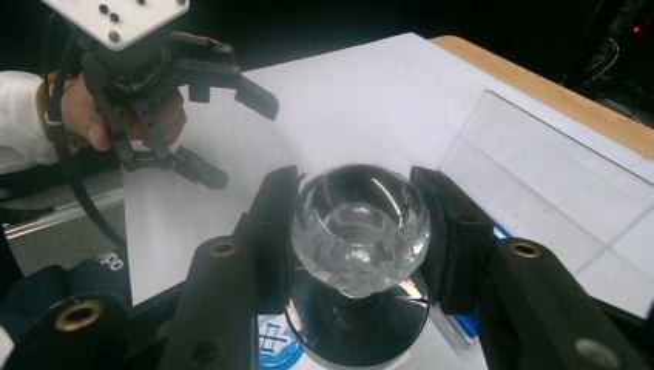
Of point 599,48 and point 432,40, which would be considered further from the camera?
point 599,48

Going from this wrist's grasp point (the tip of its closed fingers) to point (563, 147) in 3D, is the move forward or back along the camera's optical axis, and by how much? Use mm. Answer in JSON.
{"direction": "forward", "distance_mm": 121}

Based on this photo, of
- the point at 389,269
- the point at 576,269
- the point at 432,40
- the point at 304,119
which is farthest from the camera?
the point at 432,40

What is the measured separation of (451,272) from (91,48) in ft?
0.811

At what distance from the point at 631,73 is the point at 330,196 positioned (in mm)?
2254

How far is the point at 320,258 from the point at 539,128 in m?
0.235

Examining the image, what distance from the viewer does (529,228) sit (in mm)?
280

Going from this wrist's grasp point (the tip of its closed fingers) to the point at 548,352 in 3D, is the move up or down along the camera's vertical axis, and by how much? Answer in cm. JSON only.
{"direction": "down", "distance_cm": 1.8}

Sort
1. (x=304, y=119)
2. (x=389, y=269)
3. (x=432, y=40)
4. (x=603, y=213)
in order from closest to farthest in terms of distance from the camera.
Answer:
(x=389, y=269) → (x=603, y=213) → (x=304, y=119) → (x=432, y=40)

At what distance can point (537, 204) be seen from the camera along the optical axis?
263mm

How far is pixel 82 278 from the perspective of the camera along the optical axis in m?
0.305

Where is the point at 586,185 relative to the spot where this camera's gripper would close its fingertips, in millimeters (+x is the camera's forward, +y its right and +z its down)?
(115, 169, -6)

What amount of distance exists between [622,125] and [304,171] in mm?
408

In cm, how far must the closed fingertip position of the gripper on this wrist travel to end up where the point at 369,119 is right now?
31.3

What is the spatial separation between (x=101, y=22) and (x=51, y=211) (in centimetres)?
125.0

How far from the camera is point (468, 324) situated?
21.4 centimetres

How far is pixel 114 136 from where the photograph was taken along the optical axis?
0.746 ft

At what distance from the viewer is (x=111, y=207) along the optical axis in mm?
1150

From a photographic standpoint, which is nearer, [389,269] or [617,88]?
[389,269]

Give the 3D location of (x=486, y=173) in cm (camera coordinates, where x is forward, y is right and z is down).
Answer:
(29.4, 14.1, -1.0)

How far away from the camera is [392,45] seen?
56.4 cm

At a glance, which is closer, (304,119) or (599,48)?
(304,119)

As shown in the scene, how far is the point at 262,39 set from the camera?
104.8 cm

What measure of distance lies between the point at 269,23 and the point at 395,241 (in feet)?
3.601

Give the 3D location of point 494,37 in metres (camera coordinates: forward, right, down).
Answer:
(1.388, 0.700, -0.614)

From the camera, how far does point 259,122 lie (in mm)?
410

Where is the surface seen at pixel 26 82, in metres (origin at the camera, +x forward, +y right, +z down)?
(0.283, -0.254, -0.087)
